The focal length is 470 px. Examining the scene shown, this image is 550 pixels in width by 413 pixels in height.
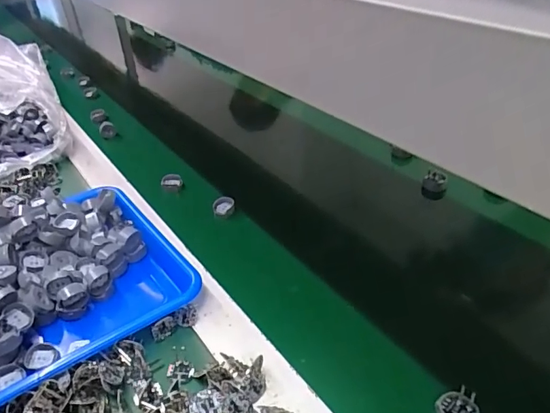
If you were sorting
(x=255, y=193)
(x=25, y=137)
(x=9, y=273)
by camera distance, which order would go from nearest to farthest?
(x=9, y=273), (x=25, y=137), (x=255, y=193)

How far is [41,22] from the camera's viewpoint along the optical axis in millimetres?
2127

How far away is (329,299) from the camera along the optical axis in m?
0.456

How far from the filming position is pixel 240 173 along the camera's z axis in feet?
4.587

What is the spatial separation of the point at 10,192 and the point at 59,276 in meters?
0.226

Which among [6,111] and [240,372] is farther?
[6,111]

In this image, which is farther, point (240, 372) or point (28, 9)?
point (28, 9)

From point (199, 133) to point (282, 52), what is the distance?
1240 millimetres

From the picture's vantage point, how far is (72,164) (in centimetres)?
69.3

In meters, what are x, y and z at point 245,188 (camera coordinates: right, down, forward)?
(-0.094, -0.054, 1.419)

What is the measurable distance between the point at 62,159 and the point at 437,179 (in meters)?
0.542

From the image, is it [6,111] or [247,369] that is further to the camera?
[6,111]

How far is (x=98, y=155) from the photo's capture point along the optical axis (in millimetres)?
705

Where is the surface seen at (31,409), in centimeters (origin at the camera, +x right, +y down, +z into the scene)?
(-19.3, 16.1, 35.0)

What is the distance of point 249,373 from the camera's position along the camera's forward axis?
14.97 inches

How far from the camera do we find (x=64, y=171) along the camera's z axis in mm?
677

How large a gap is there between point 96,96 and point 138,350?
67.0 centimetres

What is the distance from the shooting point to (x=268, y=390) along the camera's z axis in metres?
0.385

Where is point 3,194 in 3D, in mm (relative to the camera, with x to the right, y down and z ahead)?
(-368, -17, 593)

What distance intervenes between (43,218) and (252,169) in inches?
37.83

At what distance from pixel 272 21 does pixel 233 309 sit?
10.45 inches

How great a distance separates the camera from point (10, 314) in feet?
1.345

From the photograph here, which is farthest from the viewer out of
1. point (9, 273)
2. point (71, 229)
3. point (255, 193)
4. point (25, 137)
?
point (255, 193)
